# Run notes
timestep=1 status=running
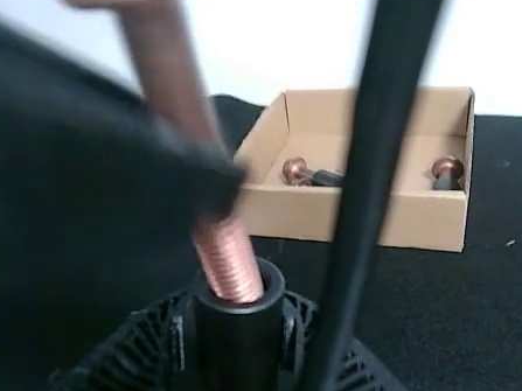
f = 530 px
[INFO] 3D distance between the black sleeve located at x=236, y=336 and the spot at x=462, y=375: 175 millimetres.
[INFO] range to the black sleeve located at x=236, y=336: 106 millimetres.
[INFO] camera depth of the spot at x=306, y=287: 307 millimetres.
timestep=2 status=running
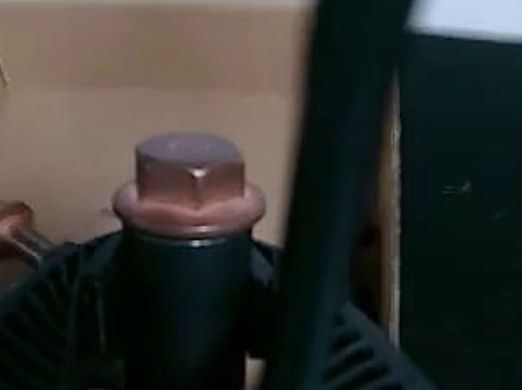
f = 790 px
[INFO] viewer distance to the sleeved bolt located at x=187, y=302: 110 millimetres.
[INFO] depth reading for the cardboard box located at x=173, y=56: 304 millimetres.
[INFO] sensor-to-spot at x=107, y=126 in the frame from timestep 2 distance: 315 millimetres.
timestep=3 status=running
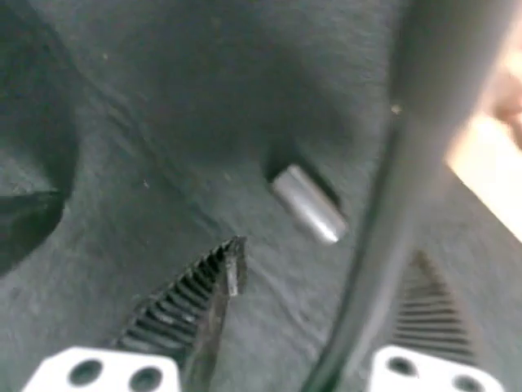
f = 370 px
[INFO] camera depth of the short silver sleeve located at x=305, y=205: 174 millimetres.
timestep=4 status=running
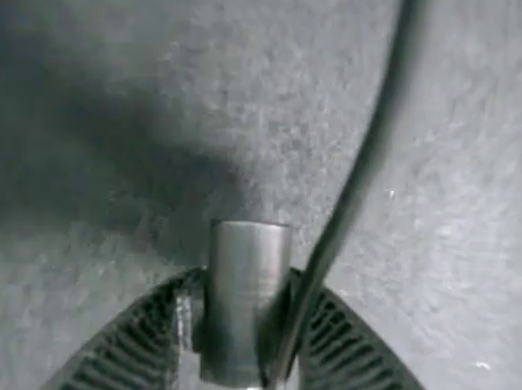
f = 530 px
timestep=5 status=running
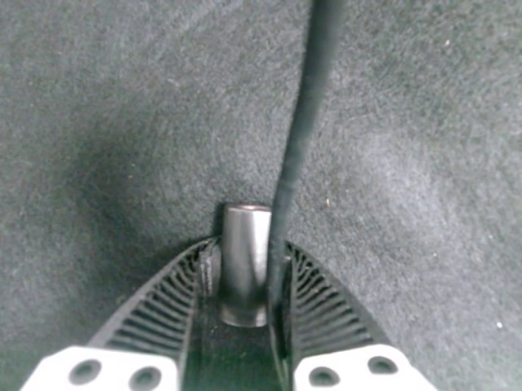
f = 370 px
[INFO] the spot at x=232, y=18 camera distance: 123 millimetres.
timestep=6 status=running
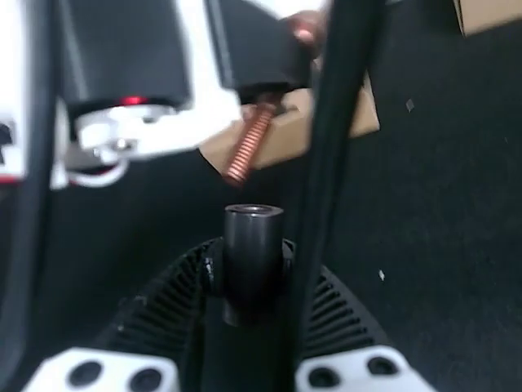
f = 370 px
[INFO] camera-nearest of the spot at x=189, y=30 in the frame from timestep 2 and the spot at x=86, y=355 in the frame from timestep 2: The spot at x=86, y=355 in the frame from timestep 2.
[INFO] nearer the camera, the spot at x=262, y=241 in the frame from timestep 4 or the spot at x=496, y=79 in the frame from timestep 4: The spot at x=262, y=241 in the frame from timestep 4.
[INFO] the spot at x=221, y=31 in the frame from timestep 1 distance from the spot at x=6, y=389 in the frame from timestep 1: 360 millimetres.
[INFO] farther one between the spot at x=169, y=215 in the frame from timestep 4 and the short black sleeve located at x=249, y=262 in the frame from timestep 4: The spot at x=169, y=215 in the frame from timestep 4.
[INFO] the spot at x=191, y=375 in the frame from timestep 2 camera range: 114 millimetres.
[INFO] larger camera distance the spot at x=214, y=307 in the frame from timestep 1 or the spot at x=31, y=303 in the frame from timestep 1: The spot at x=31, y=303 in the frame from timestep 1.
